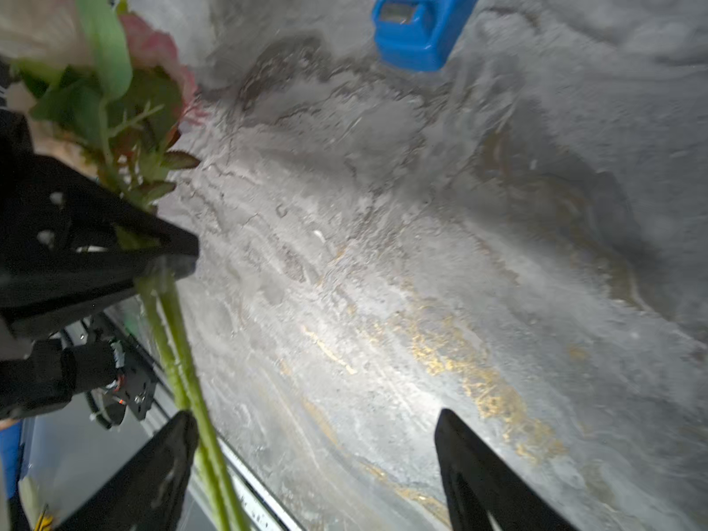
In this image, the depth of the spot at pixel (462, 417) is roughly 21.8 cm.
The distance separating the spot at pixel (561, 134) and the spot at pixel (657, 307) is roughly 10.1 cm.
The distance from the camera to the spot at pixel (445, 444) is 9.7 cm.
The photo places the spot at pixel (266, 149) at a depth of 29.3 cm.
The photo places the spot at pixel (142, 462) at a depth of 6.3 cm.
